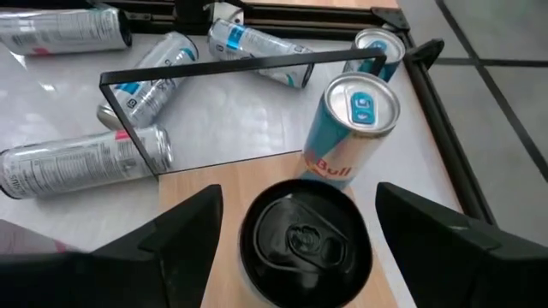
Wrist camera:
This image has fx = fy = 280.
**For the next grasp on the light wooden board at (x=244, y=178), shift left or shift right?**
left

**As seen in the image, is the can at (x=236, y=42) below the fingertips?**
no

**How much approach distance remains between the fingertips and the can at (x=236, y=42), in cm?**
32.9

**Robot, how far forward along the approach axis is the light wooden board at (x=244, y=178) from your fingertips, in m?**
0.170

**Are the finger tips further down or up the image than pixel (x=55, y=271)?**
up

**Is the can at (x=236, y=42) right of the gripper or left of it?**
left

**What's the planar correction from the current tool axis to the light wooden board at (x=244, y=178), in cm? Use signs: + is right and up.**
(-3.9, -7.1)

